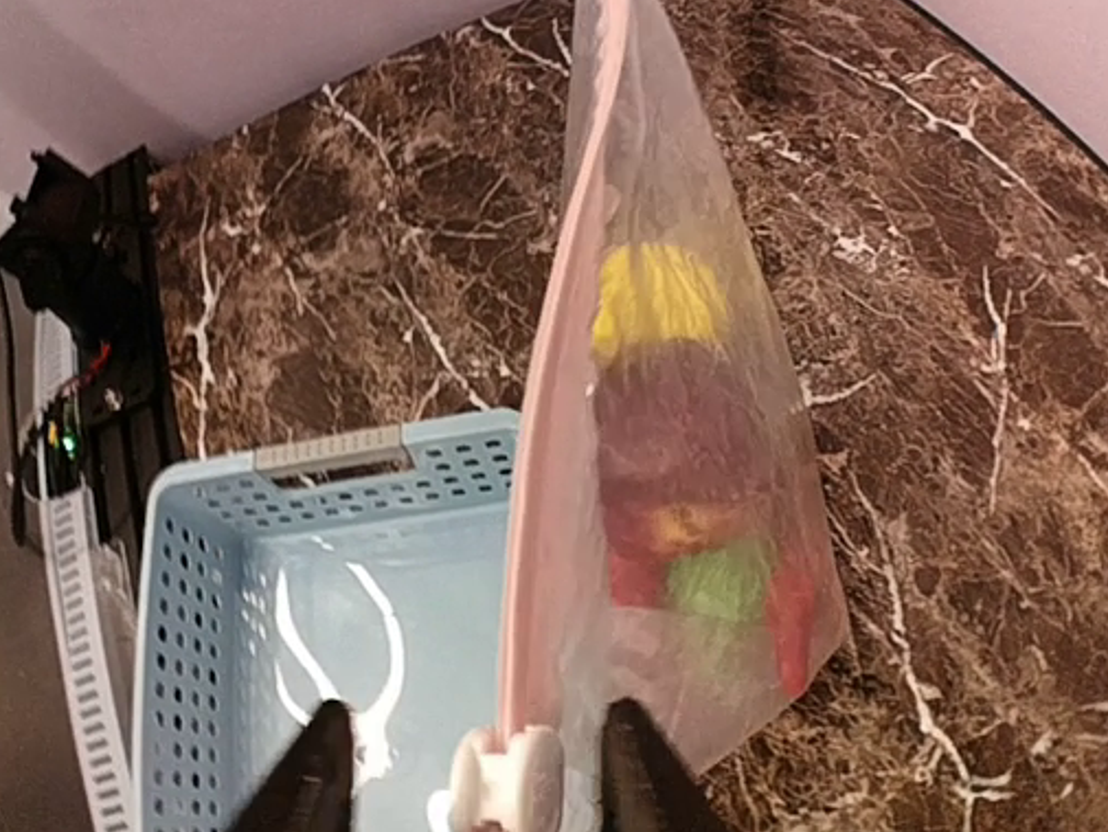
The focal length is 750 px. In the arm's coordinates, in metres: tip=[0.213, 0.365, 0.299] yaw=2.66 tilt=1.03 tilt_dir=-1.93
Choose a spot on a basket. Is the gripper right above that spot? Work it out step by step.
Basket: pixel (319, 569)
Spot straight below the gripper: (480, 734)
Gap right in the picture ≈ -0.151 m
Gap up in the picture ≈ 0.113 m
Picture right, in the arm's axes = (cos(yaw), sin(yaw)) = (cos(2.66), sin(2.66)) = (-0.886, 0.463)
Picture up, in the arm's axes = (-sin(yaw), cos(yaw)) = (-0.463, -0.886)
Move = gap right · picture right + gap up · picture up = -0.151 · (-0.886, 0.463) + 0.113 · (-0.463, -0.886) = (0.081, -0.170) m
Target = tip + move = (0.213, 0.365) + (0.081, -0.170) = (0.294, 0.195) m
Distance to move = √(0.081² + (-0.170)²) = 0.188 m
Lined up (within 0.02 m)? 0.188 ≥ 0.02, so no
